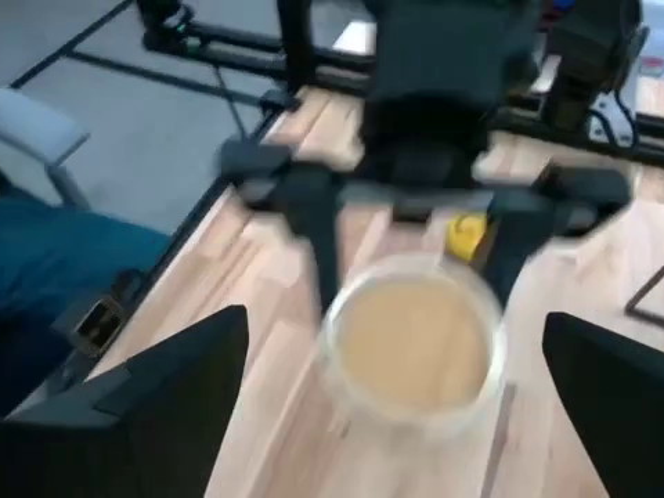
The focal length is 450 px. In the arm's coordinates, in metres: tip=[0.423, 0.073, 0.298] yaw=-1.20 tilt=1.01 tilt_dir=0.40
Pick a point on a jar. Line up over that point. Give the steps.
Jar: at (417, 339)
Going straight down, the gripper lands at: (393, 386)
Gap right in the picture ≈ 0.009 m
Gap up in the picture ≈ 0.015 m
Picture right, in the arm's axes = (cos(yaw), sin(yaw)) = (cos(-1.20), sin(-1.20)) = (0.362, -0.932)
Picture up, in the arm's axes = (-sin(yaw), cos(yaw)) = (0.932, 0.362)
Move = gap right × picture right + gap up × picture up = 0.009 × (0.362, -0.932) + 0.015 × (0.932, 0.362) = (0.017, -0.003) m
Target = tip + move = (0.423, 0.073) + (0.017, -0.003) = (0.440, 0.070) m
Distance to move = √(0.017² + (-0.003)²) = 0.017 m
Lined up already (within 0.02 m)? 0.017 < 0.02, so yes
